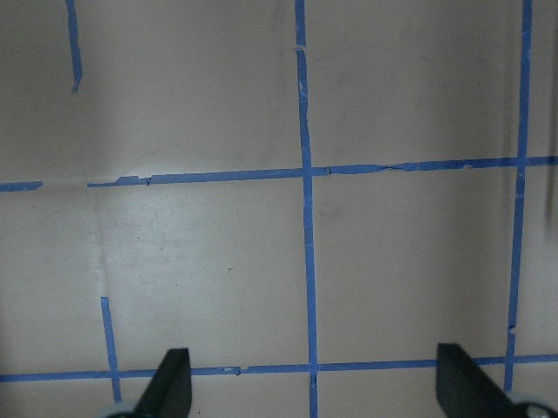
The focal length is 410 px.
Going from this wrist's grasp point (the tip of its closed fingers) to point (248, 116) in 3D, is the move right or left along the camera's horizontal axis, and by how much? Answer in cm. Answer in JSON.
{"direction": "left", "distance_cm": 4.8}

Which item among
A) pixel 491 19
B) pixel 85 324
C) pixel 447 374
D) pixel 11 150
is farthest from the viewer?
pixel 85 324

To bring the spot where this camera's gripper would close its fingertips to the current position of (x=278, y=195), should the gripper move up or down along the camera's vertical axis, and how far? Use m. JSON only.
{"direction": "up", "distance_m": 0.073}

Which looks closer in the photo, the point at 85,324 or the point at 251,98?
the point at 251,98

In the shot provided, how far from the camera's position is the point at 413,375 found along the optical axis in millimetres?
500

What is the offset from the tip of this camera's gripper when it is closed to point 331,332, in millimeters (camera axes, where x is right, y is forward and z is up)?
(50, 332, -92)

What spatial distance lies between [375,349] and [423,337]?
6.0 cm

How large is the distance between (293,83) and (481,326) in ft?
1.19

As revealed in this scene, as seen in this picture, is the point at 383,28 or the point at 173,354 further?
the point at 383,28

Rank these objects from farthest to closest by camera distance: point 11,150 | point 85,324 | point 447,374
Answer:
point 85,324, point 11,150, point 447,374

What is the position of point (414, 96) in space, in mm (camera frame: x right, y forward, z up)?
(146, 442, 123)

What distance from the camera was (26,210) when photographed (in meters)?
0.47

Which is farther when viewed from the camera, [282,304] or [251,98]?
[282,304]

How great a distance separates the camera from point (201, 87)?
0.44m

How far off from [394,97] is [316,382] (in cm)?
35.3

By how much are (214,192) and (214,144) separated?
0.06m

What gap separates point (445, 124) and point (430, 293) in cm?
19.8

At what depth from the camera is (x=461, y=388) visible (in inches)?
4.87

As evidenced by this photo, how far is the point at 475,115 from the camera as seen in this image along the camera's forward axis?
0.45m

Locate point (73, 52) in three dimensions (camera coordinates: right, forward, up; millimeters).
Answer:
(-225, 440, 170)

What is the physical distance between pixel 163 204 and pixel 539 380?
506 millimetres

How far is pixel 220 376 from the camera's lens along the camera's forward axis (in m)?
0.51

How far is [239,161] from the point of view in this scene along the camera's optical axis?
0.46 meters

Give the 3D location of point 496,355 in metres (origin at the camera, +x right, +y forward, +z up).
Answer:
(0.264, 0.494, -0.180)

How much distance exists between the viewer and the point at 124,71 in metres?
0.44

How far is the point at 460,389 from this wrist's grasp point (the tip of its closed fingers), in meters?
0.06

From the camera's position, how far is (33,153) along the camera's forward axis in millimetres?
460
